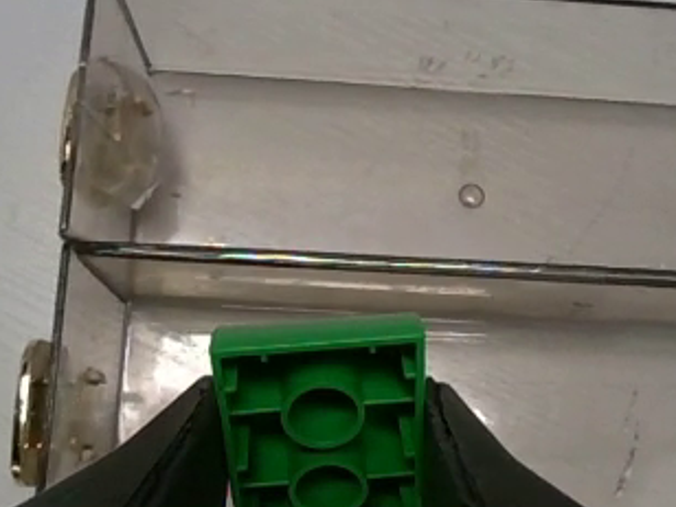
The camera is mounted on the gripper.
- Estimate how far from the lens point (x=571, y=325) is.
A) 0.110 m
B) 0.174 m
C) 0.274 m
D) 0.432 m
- C
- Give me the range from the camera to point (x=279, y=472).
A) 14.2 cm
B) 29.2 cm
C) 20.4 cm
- A
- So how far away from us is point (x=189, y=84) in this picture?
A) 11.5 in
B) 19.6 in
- A
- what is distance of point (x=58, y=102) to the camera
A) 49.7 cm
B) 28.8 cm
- B
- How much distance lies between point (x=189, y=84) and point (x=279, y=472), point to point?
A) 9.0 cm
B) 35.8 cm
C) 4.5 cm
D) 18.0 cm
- D
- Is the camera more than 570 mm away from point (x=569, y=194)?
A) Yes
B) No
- B
